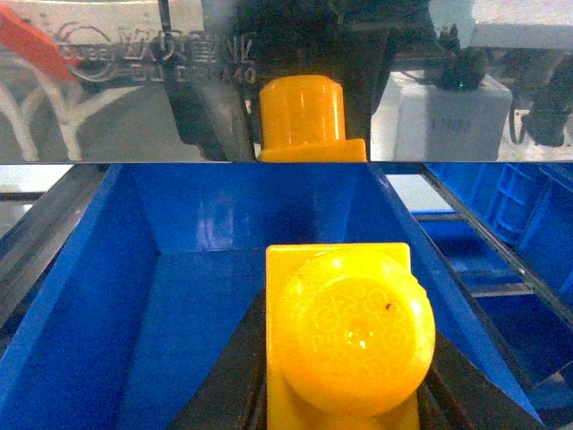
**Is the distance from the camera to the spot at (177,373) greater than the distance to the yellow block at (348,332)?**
Yes

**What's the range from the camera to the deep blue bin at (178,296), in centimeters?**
Close to 52 cm.

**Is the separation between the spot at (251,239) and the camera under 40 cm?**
No

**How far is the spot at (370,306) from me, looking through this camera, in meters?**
Roughly 0.06 m from the viewpoint.

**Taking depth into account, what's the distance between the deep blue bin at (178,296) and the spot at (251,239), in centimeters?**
Approximately 14 cm.

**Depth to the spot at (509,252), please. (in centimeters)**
The camera is 68 cm from the spot at (509,252).

